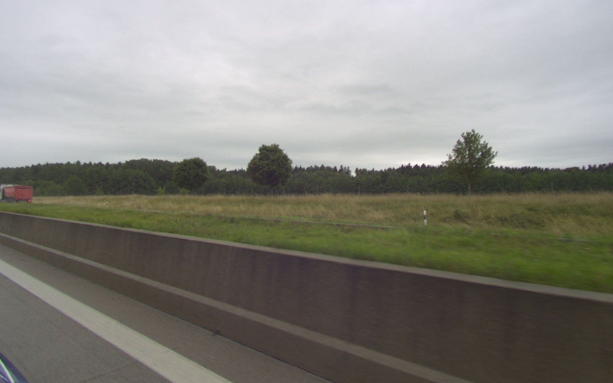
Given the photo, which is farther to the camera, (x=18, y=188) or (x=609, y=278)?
(x=18, y=188)

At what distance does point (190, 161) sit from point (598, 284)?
69.5 m

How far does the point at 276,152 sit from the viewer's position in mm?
53137

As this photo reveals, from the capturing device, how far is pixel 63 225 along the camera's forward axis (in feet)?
23.8

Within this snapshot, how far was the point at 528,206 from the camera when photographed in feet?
80.6

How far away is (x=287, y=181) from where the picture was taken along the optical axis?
177ft

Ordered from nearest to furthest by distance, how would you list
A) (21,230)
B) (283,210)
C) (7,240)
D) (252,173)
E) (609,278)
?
(609,278) → (21,230) → (7,240) → (283,210) → (252,173)

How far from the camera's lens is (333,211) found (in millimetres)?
31927

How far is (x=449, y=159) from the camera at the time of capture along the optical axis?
40894 mm

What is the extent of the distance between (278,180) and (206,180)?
71.8 ft

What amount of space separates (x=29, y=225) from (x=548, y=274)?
10644 mm

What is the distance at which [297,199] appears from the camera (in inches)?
1534

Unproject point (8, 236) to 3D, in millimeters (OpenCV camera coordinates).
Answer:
(-8268, 1218, 9812)

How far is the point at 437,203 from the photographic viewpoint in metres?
29.1

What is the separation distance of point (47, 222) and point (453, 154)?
125 feet

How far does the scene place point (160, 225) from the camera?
7392 millimetres

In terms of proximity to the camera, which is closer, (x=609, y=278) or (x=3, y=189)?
(x=609, y=278)

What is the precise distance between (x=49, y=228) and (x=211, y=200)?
3932 centimetres

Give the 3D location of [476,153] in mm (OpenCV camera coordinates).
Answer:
(18036, -3911, 39458)

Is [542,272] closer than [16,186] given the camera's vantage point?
Yes

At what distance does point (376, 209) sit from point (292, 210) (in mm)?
8298

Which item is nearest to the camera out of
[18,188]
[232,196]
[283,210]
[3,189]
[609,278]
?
[609,278]

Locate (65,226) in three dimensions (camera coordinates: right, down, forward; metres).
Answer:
(-4.87, 0.68, 7.19)
